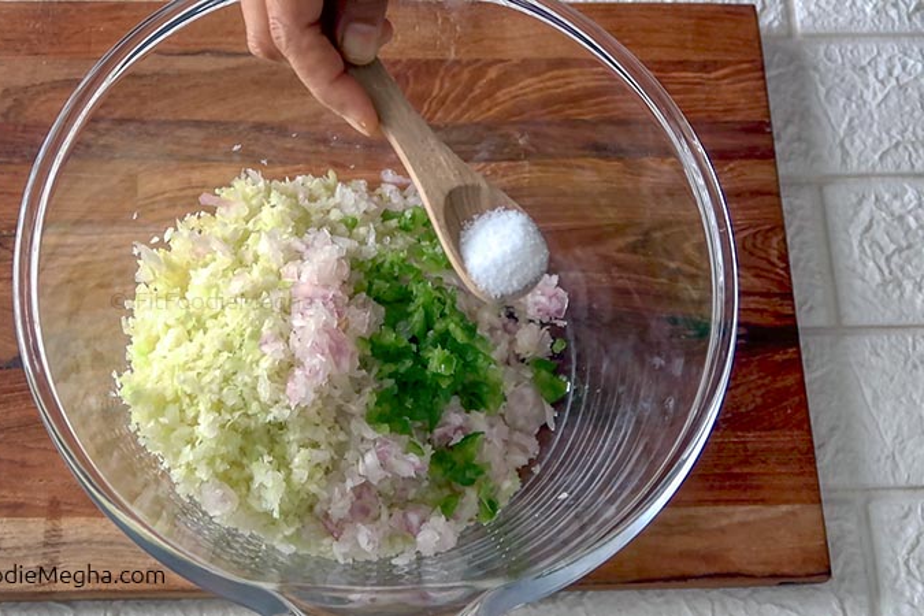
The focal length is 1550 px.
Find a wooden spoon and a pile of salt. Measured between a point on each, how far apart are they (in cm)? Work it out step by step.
Wooden spoon: at (435, 171), depth ≈ 51.4 cm
Pile of salt: at (504, 252), depth ≈ 50.1 cm
Difference in the image plane ≈ 3.5 cm
Depth difference = 51.4 - 50.1 = 1.3 cm
Straight-line distance = sqrt(difference in the image plane^2 + depth difference^2) = sqrt(3.5^2 + 1.3^2) = 3.7 cm
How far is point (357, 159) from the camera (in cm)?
57.0
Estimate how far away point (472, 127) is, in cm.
57.2
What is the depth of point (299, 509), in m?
0.50
